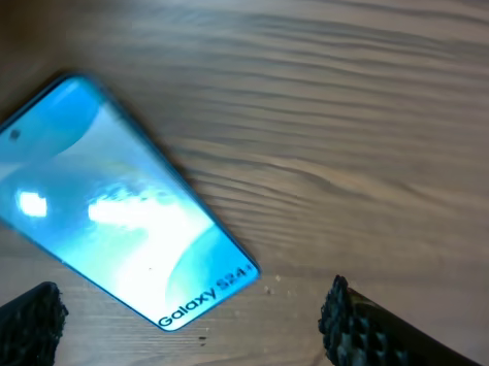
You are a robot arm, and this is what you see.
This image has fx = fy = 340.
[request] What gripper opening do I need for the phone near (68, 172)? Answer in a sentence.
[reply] A gripper closing on the phone near (68, 172) needs an opening of about 0.074 m.
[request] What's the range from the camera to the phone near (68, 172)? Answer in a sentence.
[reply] From the viewpoint of this photo, the phone near (68, 172) is 0.146 m away.
